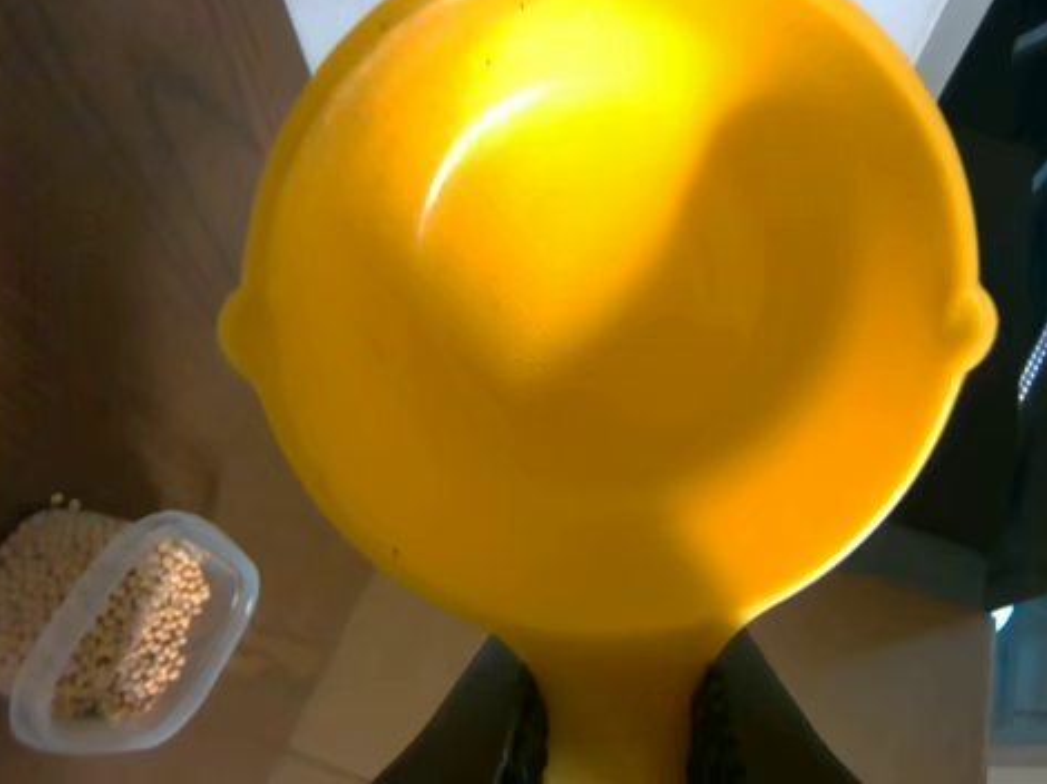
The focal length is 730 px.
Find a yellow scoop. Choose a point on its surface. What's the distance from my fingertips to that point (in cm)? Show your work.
Where the fingertips would meet: at (619, 640), depth ≈ 9.5 cm
Yellow scoop: at (609, 319), depth ≈ 9.2 cm
Forward = object depth - fingertip depth = 9.2 - 9.5 = -0.3 cm
Right of the fingertips ≈ -0.1 cm
Down from the fingertips ≈ -4.2 cm
Distance = sqrt(forward^2 + right^2 + down^2) = sqrt((-0.3)^2 + (-0.1)^2 + (-4.2)^2) = 4.2 cm
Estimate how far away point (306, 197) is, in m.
0.074
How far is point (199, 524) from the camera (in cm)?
40.4
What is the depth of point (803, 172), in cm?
8.5
